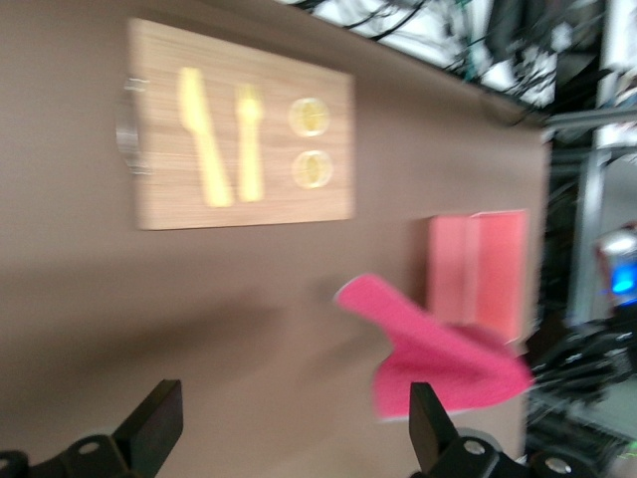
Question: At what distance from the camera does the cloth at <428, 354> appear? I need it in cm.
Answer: The cloth at <428, 354> sits about 46 centimetres away.

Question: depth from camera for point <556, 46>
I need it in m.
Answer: Roughly 1.12 metres.

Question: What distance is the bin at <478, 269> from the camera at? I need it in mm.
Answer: The camera is 1030 millimetres from the bin at <478, 269>.

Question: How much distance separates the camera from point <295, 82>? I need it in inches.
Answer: About 23 inches from the camera.

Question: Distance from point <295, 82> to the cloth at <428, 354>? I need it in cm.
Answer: ~43 centimetres

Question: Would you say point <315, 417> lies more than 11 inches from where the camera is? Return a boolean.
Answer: true

